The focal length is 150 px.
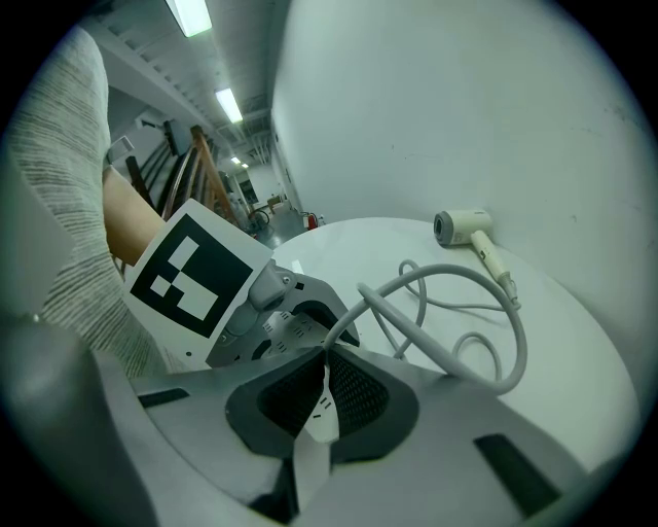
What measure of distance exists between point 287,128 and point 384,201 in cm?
187.4

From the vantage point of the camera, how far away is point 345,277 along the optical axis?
0.301 metres

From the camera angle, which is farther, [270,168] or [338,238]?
[270,168]

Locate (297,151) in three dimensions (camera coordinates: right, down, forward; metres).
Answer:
(-0.360, -1.332, 1.537)

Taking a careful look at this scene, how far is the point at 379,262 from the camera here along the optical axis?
0.309 metres

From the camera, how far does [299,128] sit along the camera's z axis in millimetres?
1164

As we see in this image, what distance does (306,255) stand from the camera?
402mm

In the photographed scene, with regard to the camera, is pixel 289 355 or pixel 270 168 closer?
pixel 289 355

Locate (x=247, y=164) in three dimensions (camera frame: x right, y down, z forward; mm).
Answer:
(-2118, -2667, 3323)

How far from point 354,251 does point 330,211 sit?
1.101 metres

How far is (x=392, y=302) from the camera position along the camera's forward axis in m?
0.227

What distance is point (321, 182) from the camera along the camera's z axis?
1269mm

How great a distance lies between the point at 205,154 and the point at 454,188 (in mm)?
2933

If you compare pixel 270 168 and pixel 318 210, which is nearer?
pixel 318 210

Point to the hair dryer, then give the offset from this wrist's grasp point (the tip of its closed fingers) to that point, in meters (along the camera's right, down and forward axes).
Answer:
[459, 224], offset (0.266, -0.136, 0.141)

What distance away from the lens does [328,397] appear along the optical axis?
13.4cm

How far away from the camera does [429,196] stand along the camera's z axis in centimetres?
38.3

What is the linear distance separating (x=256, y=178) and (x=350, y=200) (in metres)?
3.829
